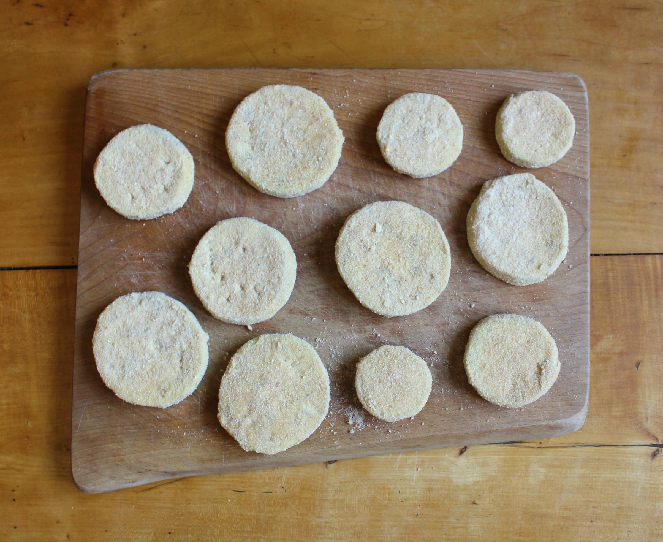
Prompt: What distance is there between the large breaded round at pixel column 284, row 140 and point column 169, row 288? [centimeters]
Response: 12.7

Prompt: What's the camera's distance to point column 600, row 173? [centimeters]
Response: 47.3

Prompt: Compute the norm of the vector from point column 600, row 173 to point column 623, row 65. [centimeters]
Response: 8.4

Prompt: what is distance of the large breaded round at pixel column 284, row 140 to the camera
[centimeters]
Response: 43.5

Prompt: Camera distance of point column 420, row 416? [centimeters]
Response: 44.0

